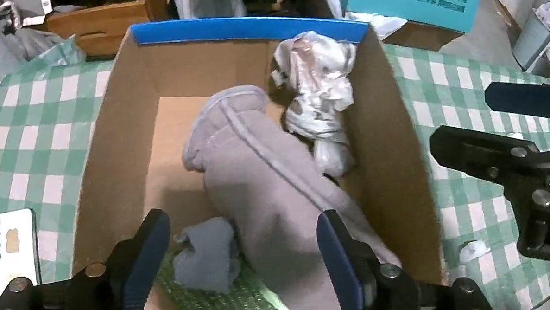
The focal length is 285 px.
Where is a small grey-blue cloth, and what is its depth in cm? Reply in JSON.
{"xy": [206, 257], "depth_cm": 19.8}
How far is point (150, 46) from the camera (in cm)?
25.5
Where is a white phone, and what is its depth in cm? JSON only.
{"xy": [13, 249], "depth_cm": 23.4}
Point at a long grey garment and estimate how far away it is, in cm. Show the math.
Pixel: (270, 178)
Endpoints: (239, 241), (321, 173)
Apparent size = √((321 - 239)² + (241 - 173)²) = 107 px
Physical size ≈ 8.3 cm
Depth = focal length × physical size / apparent size = 285 × 8.3 / 107 = 22.1 cm
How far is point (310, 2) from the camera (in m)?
0.635
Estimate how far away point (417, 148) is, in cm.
16.6
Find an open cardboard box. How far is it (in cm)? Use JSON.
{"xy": [122, 123], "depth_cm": 22.8}
